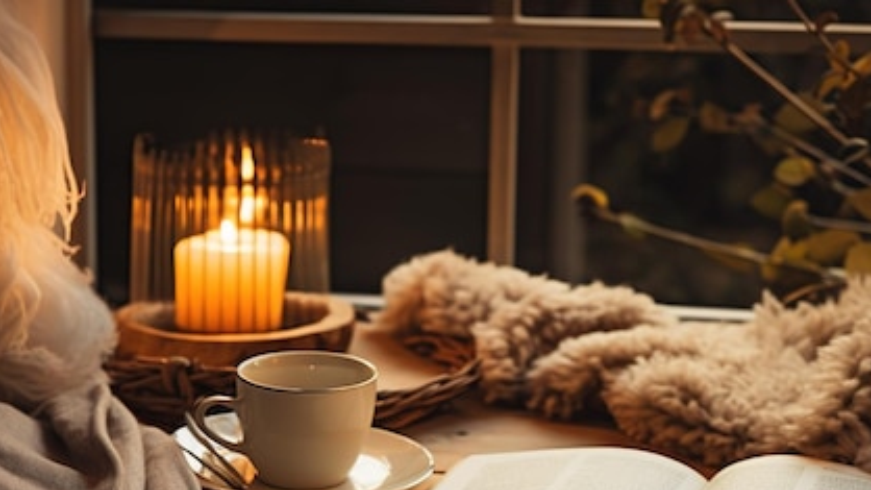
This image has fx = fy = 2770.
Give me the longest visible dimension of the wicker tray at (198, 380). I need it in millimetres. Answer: 211 mm
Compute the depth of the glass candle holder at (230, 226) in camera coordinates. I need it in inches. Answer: 65.8 in
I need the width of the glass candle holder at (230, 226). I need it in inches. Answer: 5.5 in
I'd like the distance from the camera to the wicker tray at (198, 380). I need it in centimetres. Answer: 157.4 cm
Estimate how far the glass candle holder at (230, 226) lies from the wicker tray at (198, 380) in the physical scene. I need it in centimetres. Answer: 13.5 cm
